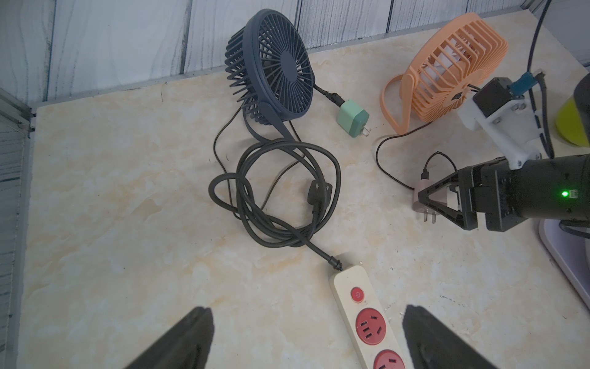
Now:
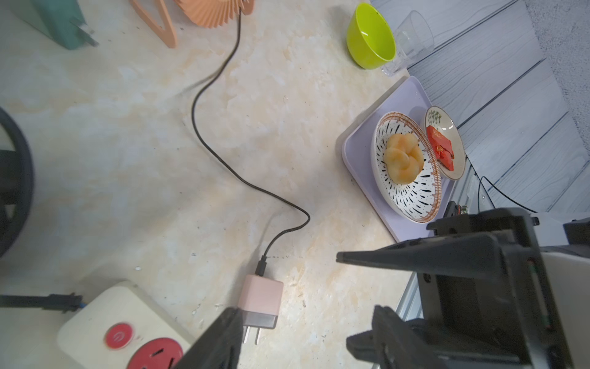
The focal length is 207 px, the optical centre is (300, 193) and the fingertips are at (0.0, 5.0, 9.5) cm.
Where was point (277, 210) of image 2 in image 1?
[459, 261]
